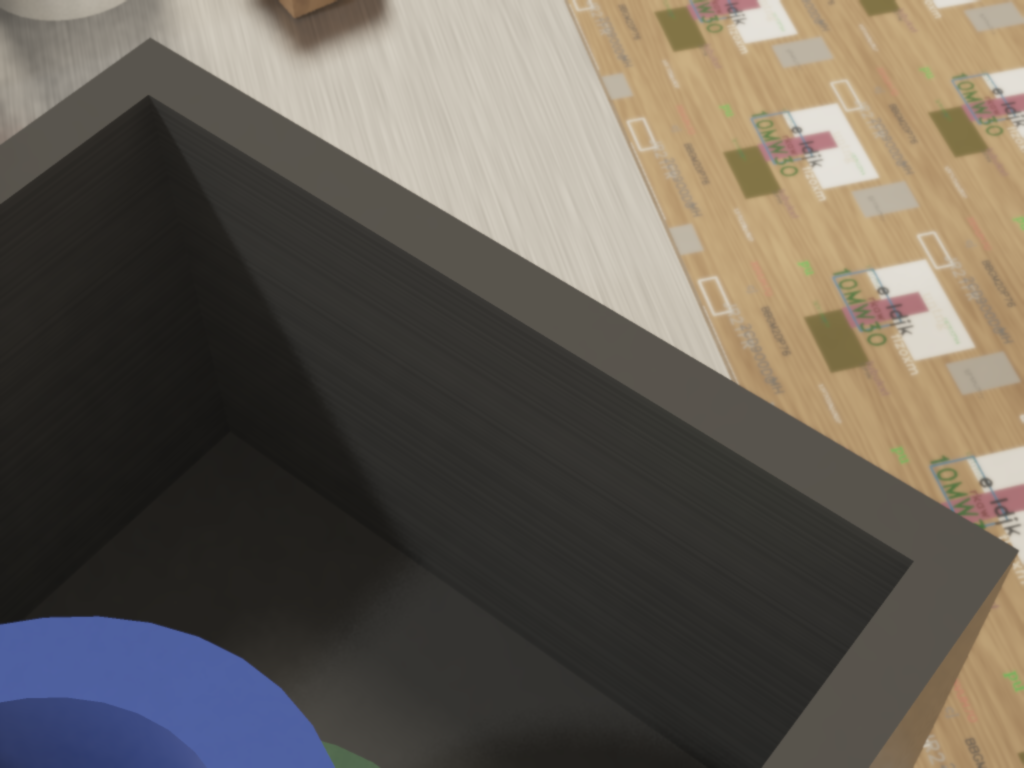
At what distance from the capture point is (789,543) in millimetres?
275

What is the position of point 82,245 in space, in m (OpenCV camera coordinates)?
(-0.088, -0.029, 0.328)

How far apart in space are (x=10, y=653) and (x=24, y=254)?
0.086 m

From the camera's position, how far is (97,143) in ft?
1.035

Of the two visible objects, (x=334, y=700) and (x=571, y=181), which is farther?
(x=571, y=181)

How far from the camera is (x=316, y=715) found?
1.199 feet

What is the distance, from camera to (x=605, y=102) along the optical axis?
494 millimetres

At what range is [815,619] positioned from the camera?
0.938 feet

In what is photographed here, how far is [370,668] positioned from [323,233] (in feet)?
0.375

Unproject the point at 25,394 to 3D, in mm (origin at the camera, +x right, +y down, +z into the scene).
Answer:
(-103, 2, 337)

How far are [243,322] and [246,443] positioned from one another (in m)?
0.057

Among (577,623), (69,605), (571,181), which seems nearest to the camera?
(577,623)

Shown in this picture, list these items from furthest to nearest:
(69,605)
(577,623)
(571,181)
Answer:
(571,181) → (69,605) → (577,623)

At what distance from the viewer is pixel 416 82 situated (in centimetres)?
49.9

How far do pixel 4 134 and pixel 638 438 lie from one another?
0.921ft

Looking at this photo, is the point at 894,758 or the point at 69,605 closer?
the point at 894,758

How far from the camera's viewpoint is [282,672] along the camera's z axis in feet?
1.220

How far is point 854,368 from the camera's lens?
5.056 ft

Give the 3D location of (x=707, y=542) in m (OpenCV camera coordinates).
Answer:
(0.036, 0.029, 0.293)

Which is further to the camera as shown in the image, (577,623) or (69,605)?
(69,605)

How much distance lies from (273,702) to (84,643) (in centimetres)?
3.7

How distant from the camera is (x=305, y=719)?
0.830 feet

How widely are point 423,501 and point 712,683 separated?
79 mm
